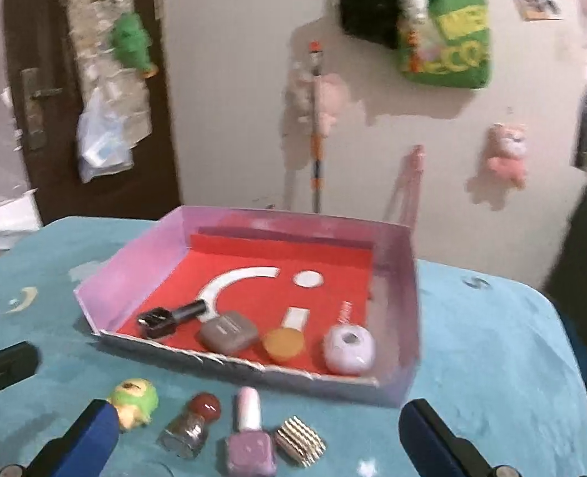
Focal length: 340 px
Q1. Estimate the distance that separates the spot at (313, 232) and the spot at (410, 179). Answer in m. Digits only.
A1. 0.99

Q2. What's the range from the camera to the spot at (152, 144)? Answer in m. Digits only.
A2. 1.36

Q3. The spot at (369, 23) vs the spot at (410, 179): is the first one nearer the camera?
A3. Yes

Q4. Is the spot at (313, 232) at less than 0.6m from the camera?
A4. Yes

